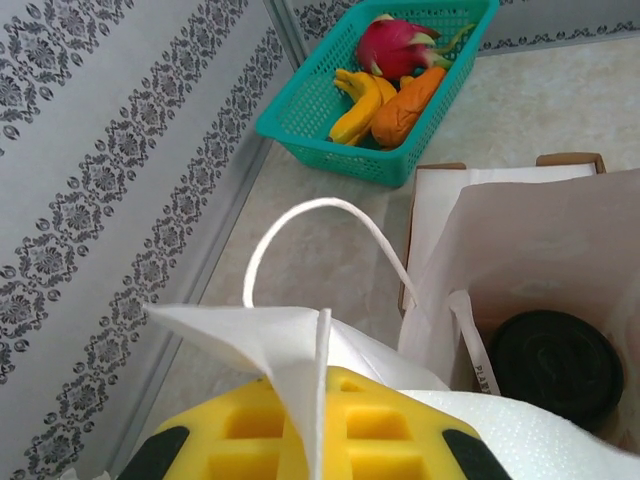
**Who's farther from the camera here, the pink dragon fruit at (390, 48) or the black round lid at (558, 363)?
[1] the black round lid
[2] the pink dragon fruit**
2

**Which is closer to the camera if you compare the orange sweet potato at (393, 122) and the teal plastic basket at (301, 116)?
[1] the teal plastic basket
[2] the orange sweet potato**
2

